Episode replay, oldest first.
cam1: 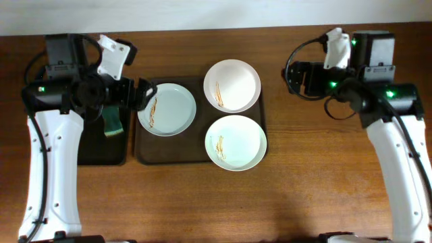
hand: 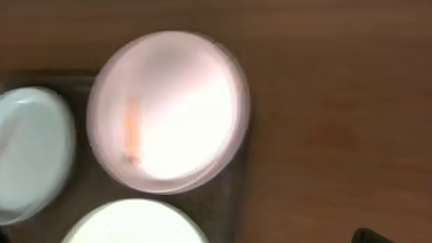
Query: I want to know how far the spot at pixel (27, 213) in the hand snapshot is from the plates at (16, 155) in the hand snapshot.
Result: Best guess: 9.0 centimeters.
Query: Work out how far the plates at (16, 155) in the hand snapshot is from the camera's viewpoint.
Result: Around 47.6 centimeters.
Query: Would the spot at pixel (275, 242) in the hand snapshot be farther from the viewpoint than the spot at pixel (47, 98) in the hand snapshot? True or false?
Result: False.
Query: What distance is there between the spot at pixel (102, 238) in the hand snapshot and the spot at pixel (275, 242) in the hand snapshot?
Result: About 19.2 centimeters, straight-line.
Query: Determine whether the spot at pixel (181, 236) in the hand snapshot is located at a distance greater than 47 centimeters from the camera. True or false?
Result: False.
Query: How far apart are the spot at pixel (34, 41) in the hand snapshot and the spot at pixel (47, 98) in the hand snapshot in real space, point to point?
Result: I get 12.6 centimeters.
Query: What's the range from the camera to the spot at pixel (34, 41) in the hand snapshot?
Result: 53.9 centimeters from the camera.
